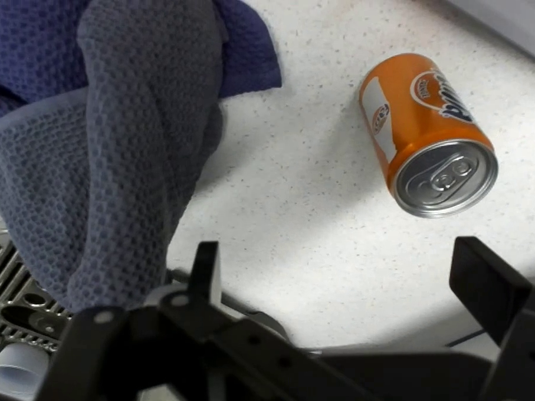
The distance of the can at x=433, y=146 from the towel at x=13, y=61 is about 215 millimeters.
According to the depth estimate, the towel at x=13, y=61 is 216 millimeters from the camera.
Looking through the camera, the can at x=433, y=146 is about 217 millimeters away.
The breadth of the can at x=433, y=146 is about 54 millimeters.
